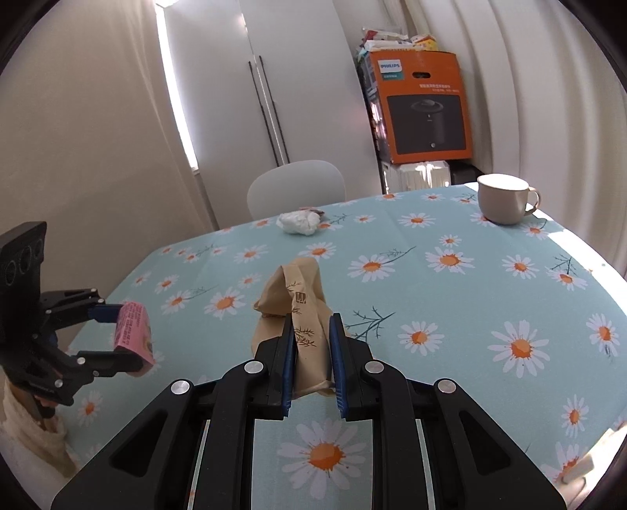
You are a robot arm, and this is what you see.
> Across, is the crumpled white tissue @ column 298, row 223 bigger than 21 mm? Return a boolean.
True
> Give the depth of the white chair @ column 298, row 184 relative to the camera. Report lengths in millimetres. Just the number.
913
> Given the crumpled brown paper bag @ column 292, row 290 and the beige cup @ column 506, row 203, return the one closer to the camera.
crumpled brown paper bag
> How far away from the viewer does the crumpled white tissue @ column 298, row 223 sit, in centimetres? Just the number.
42.9
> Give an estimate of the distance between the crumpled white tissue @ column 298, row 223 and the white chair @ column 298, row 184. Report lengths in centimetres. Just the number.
53.8
